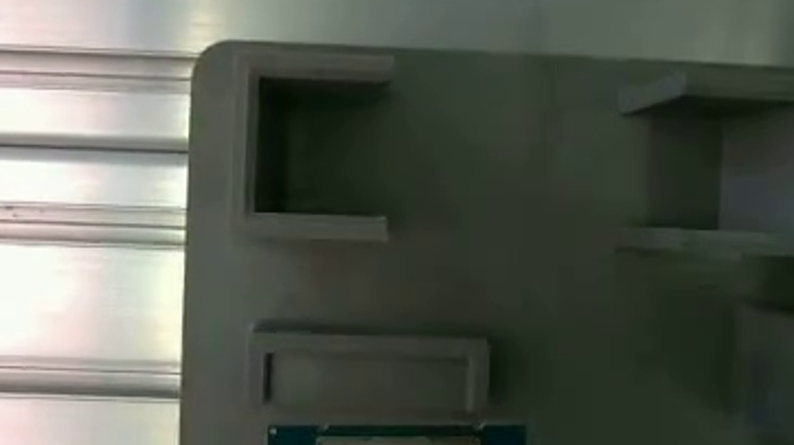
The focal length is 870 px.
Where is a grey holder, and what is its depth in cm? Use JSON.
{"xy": [738, 137], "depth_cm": 21.0}
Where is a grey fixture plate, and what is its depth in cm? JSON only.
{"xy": [501, 163], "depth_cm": 21.8}
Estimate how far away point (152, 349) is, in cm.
22.3
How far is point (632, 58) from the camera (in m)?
0.22
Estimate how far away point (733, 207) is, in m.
0.21
